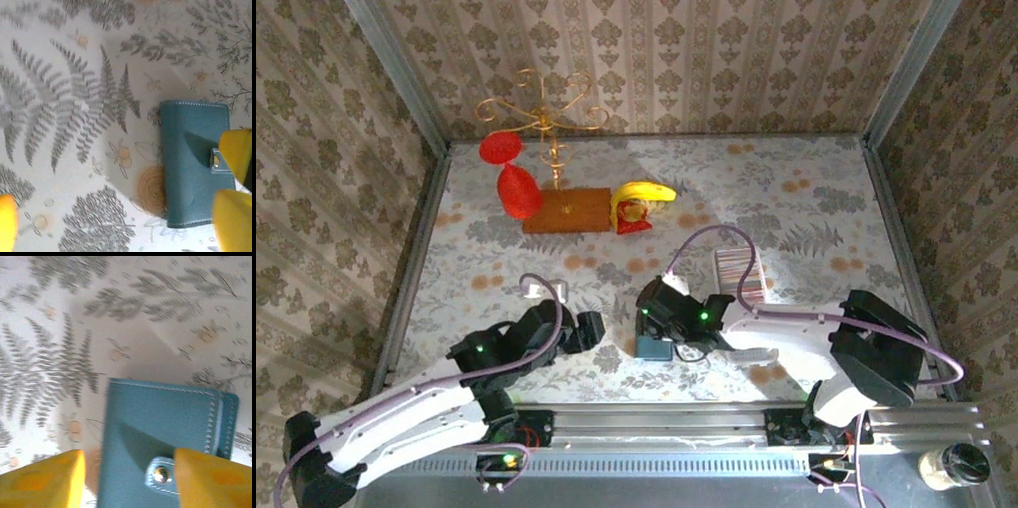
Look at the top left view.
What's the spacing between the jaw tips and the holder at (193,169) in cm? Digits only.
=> 14.8
